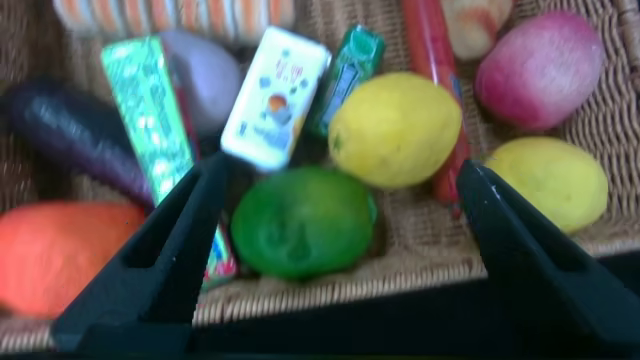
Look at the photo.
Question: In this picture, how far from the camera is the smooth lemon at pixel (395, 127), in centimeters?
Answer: Approx. 17 centimeters

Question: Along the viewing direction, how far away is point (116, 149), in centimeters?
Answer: Approx. 18 centimeters

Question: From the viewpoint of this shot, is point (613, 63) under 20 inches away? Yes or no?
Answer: Yes

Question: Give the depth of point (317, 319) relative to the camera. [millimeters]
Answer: Approx. 225 millimeters

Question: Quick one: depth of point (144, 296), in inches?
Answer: Approx. 3 inches

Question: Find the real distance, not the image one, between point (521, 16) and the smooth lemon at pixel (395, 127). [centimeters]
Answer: Approx. 18 centimeters

